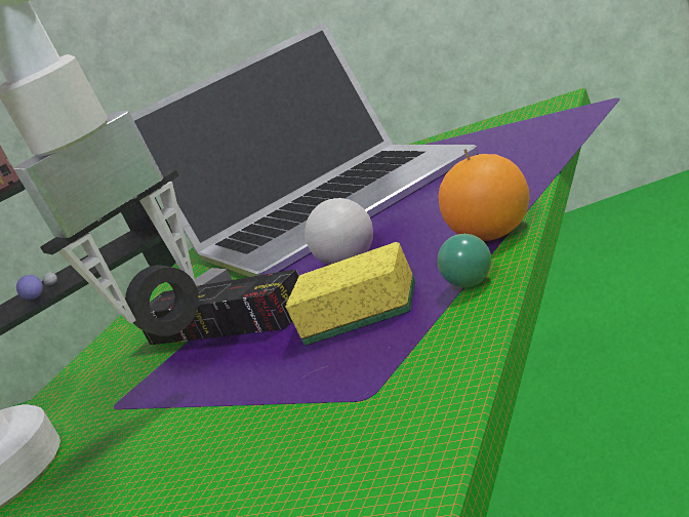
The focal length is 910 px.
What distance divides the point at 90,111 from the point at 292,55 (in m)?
0.573

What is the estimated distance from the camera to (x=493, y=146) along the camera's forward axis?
1067 mm

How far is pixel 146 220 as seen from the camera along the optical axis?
6.965 feet

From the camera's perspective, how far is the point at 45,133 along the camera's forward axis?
0.652 meters

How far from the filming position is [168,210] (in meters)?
0.733

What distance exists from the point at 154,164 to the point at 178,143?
43.5cm

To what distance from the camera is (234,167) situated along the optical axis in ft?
3.797

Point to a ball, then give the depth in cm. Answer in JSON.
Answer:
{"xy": [463, 261], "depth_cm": 69.7}

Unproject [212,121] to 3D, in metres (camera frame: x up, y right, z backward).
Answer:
(0.173, -0.167, -1.155)

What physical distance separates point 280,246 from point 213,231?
0.540ft

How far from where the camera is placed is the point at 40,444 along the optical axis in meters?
0.738

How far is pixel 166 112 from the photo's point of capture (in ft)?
3.728

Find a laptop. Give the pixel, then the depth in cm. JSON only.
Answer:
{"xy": [280, 153], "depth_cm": 118.0}

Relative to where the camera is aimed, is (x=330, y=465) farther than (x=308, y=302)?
No

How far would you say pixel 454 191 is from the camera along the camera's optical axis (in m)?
0.765

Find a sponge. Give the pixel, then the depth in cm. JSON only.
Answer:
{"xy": [352, 293], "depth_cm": 72.6}

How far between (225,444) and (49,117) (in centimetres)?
26.3

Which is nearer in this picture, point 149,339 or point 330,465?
point 330,465

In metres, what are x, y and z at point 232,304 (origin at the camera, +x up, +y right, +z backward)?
(-0.041, -0.101, -0.823)
